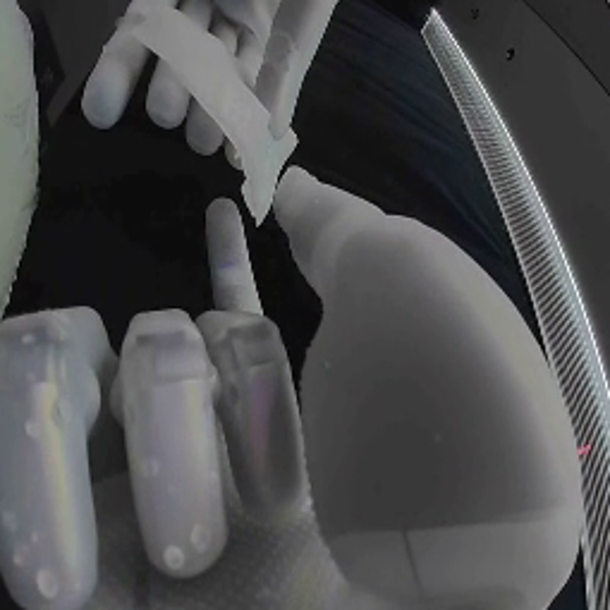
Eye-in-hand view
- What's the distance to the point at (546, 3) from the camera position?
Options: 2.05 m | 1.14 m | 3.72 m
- 1.14 m
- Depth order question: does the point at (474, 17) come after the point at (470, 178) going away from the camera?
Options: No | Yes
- Yes
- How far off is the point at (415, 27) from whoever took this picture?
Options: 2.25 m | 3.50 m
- 2.25 m
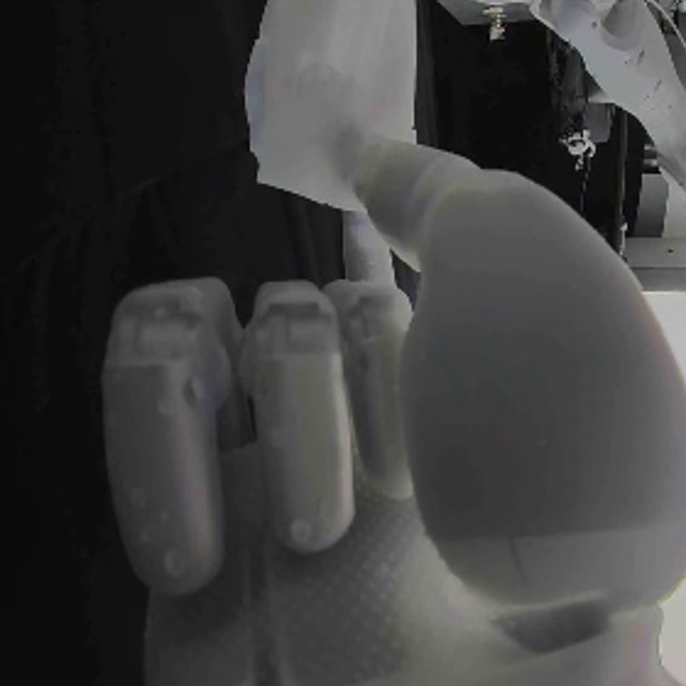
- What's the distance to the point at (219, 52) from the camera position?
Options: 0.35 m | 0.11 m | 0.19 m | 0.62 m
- 0.62 m
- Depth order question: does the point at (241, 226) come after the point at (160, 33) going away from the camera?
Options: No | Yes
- Yes
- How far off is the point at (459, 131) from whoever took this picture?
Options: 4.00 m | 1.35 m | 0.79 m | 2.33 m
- 2.33 m
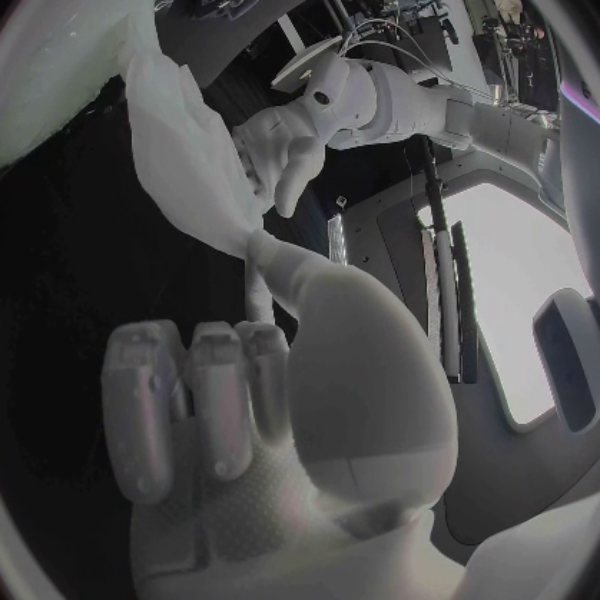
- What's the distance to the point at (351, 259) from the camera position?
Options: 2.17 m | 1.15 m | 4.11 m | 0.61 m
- 2.17 m
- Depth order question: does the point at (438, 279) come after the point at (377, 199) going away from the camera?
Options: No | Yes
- No
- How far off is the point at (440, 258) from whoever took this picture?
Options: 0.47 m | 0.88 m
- 0.47 m
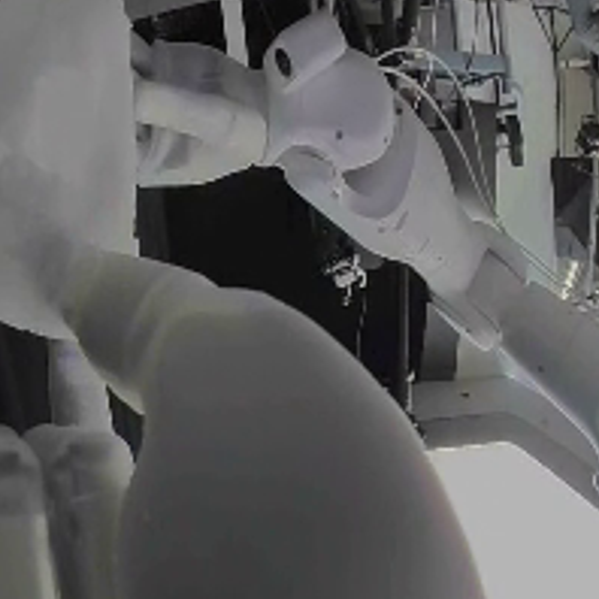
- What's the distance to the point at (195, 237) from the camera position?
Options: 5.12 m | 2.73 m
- 2.73 m
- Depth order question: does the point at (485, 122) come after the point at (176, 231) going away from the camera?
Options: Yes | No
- No
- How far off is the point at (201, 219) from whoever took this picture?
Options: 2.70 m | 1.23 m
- 2.70 m
